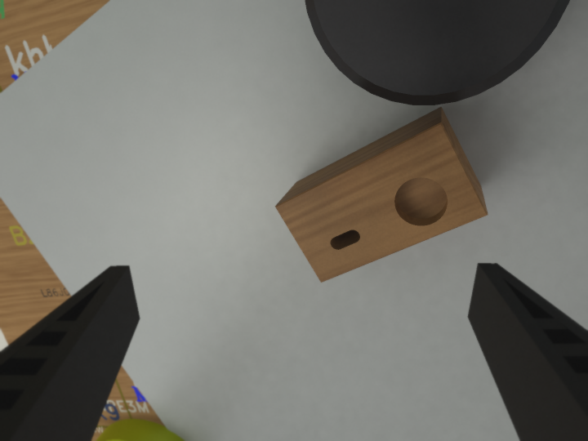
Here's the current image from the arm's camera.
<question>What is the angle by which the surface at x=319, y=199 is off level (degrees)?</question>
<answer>0</answer>
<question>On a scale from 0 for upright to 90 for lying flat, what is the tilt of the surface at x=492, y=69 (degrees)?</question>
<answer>89</answer>
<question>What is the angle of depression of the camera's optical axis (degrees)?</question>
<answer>63</answer>
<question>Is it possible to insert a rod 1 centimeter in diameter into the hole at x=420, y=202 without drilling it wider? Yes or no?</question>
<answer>Yes.</answer>
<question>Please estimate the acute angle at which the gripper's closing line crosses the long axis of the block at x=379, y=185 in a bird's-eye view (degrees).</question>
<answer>31</answer>
